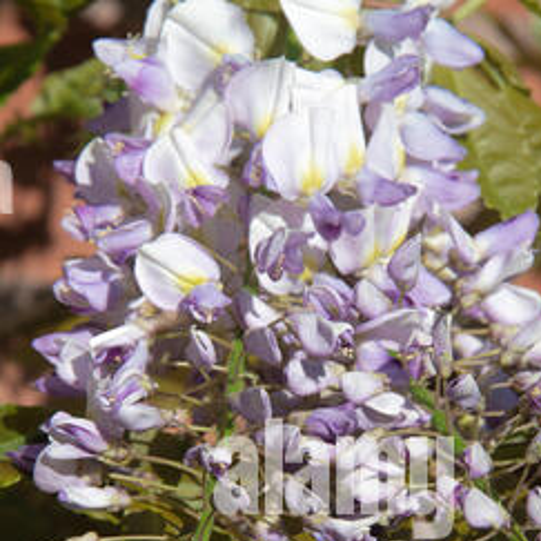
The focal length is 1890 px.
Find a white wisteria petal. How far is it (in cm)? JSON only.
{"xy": [341, 110], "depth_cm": 42.8}
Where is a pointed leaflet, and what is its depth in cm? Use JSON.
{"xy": [526, 156], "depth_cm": 50.9}
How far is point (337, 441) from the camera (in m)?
0.42
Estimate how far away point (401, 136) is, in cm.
43.6
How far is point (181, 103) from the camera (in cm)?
43.8
